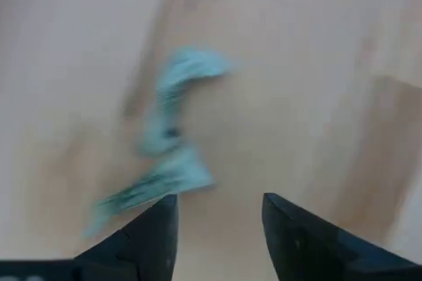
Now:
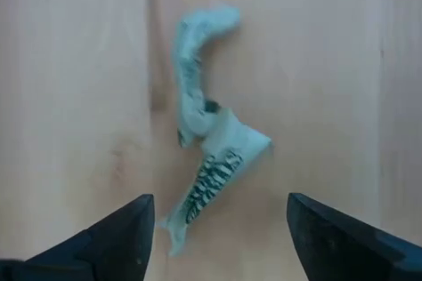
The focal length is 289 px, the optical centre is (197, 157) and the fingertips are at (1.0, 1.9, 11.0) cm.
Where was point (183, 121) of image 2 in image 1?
[145, 137]
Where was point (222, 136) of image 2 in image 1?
[171, 162]
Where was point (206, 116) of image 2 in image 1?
[166, 140]
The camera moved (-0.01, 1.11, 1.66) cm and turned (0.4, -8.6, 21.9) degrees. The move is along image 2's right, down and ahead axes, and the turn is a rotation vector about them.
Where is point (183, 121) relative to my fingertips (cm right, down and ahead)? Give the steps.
Match in image 1: (145, 137)
Lens distortion: small
Corrected for the turn = (145, 137) rotated by (-0.4, 8.6, -21.9) degrees = (185, 152)
Parallax in y = 152 - 121 = 31 px
Pixels from centre = 152 - 157 = -5 px
Depth = (focal length * move down - pixels from centre * move ahead) / parallax = (289 * 1.11 - (-5) * 1.66) / 31 = (320.79 - (-8.3)) / 31 = 329.09 / 31 = 10.6 cm
Right of the camera = (x - centre x) * depth / focal length = (183 - 197) * 10.6 / 289 = -0.5 cm
Down from the camera = (y - centre y) * depth / focal length = (121 - 157) * 10.6 / 289 = -1.3 cm
Offset = (right, down, depth) - fingertips = (-0.5, -1.3, 10.6) - (1.0, 1.9, 11.0) = (-1.5, -3.2, -0.4) cm
Between the fingers? no
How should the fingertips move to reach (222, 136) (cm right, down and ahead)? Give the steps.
Match in image 1: (171, 162)
Lens distortion: small
Corrected for the turn = (171, 162) rotated by (-0.4, 8.6, -21.9) degrees = (218, 165)
Parallax in y = 165 - 136 = 29 px
Pixels from centre = 165 - 157 = 8 px
Depth = (focal length * move down - pixels from centre * move ahead) / parallax = (289 * 1.11 - 8 * 1.66) / 29 = (320.79 - 13.28) / 29 = 307.51 / 29 = 10.6 cm
Right of the camera = (x - centre x) * depth / focal length = (222 - 197) * 10.6 / 289 = 0.9 cm
Down from the camera = (y - centre y) * depth / focal length = (136 - 157) * 10.6 / 289 = -0.8 cm
Offset = (right, down, depth) - fingertips = (0.9, -0.8, 10.6) - (1.0, 1.9, 11.0) = (-0.1, -2.7, -0.4) cm
Between the fingers? no
